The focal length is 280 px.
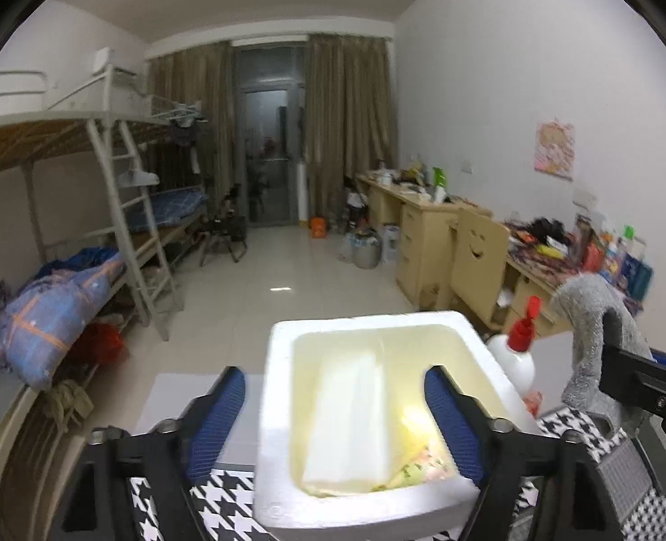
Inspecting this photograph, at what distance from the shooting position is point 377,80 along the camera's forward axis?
119.04 inches

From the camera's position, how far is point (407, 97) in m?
2.817

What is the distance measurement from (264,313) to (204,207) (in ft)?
6.598

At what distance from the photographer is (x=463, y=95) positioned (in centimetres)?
177.8

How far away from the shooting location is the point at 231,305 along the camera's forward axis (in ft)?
6.424

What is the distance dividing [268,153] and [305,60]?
140.7cm

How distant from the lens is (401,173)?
2853 mm

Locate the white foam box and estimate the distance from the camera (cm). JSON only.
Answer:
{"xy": [282, 431], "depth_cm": 14.0}

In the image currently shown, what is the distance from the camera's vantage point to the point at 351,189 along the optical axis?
3.110 meters

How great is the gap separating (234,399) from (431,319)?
0.197m

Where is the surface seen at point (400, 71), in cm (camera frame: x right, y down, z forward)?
(86.5, -262.9, 285.4)

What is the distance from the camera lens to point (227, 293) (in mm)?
2140

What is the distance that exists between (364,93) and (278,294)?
2822mm

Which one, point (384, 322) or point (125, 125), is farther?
point (125, 125)

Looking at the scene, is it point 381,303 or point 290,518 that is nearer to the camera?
point 290,518

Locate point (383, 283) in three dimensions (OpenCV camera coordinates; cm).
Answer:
(42.3, 10.5, 229.5)

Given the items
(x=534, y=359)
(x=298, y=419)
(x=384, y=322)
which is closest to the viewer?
(x=298, y=419)

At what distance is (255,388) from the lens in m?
0.362
